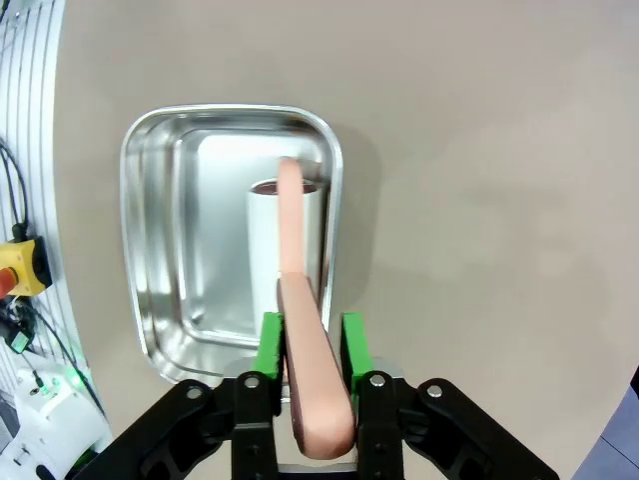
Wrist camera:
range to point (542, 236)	9.4 inches
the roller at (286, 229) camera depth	7.4 inches
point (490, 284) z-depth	9.9 inches
